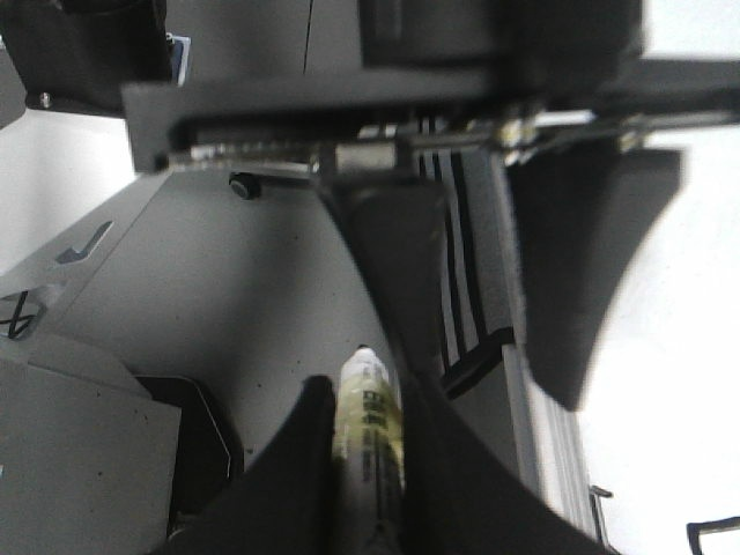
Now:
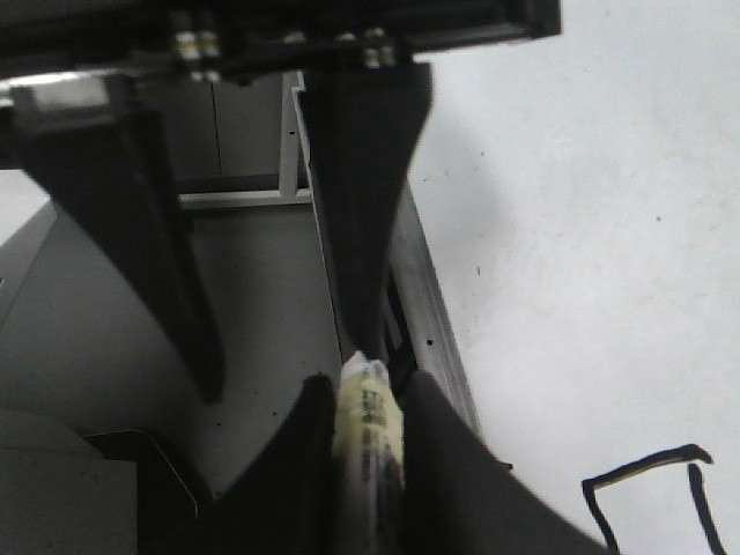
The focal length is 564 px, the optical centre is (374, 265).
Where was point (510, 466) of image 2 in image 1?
[609, 492]
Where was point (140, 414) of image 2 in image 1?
[187, 362]
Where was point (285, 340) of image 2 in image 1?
[332, 315]
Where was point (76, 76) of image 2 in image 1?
moved
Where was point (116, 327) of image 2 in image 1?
[175, 276]
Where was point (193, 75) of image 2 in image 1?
moved
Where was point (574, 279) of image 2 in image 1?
[707, 322]
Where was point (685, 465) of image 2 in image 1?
out of view
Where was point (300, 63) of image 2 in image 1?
moved
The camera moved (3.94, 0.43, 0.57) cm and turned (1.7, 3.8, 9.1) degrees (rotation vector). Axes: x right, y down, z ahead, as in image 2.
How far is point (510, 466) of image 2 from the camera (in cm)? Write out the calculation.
Same point in image 1: (609, 492)
Lens distortion: small
Without the rotation = (609, 492) rotated by (-1.7, -3.8, -9.1) degrees = (602, 468)
Shift in x = 602 − 510 = 92 px
Pixels from centre = 602 − 374 = 228 px
Depth = (focal length × move right − pixels from centre × move ahead) ÷ shift = (564 × 3.94 − 228 × 0.57) ÷ 92 = (2222.16 − 129.96) ÷ 92 = 2092.2 ÷ 92 = 22.7 cm
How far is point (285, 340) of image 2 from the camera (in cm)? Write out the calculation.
Same point in image 1: (332, 315)
Lens distortion: small
Without the rotation = (332, 315) rotated by (-1.7, -3.8, -9.1) degrees = (304, 341)
Shift in x = 304 − 285 = 19 px
Pixels from centre = 304 − 374 = -70 px
Depth = (focal length × move right − pixels from centre × move ahead) ÷ shift = (564 × 3.94 − (-70) × 0.57) ÷ 19 = (2222.16 − (-39.9)) ÷ 19 = 2262.06 ÷ 19 = 119.1 cm
